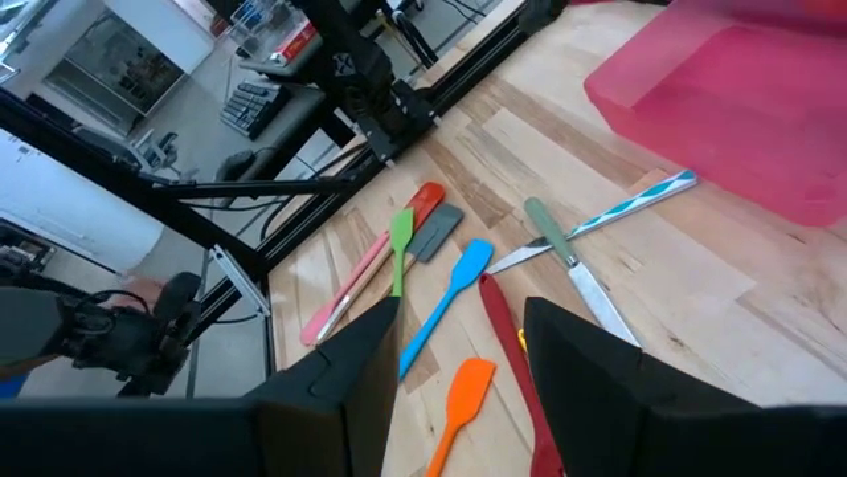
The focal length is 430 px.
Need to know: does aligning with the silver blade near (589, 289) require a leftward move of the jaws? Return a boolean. false
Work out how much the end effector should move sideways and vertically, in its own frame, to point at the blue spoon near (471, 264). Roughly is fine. To center the blue spoon near (471, 264) on the tool axis, the gripper moves 4 cm right and 15 cm down.
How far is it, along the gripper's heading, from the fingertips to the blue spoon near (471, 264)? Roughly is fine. Roughly 36 cm.
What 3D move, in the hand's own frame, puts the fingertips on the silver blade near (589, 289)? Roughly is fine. Go 14 cm right, 13 cm down and 26 cm forward.
